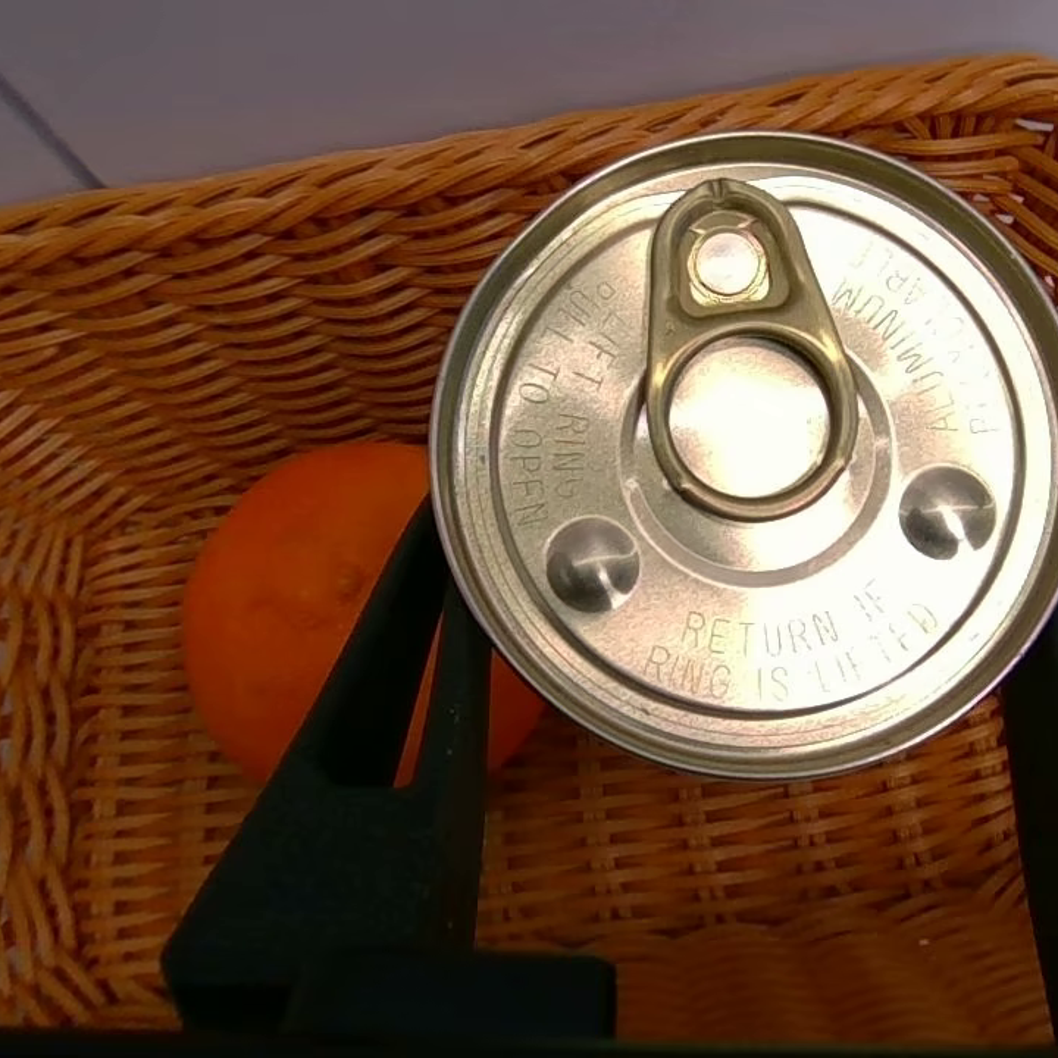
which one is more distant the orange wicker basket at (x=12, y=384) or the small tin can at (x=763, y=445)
The orange wicker basket.
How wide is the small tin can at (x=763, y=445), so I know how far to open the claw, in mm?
Around 68 millimetres.
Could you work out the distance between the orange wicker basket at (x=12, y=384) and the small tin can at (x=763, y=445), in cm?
Around 20.1 centimetres.
